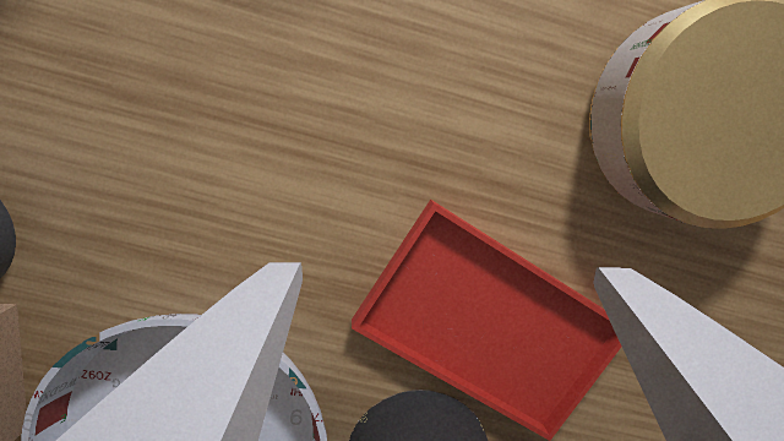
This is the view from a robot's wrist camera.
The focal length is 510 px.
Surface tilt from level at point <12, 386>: 90 deg
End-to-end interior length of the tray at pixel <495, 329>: 10.2 cm
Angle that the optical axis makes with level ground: 78 deg
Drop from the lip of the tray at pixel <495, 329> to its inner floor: 0.8 cm
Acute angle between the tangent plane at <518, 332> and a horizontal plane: 0 deg
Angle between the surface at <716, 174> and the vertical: 90 deg
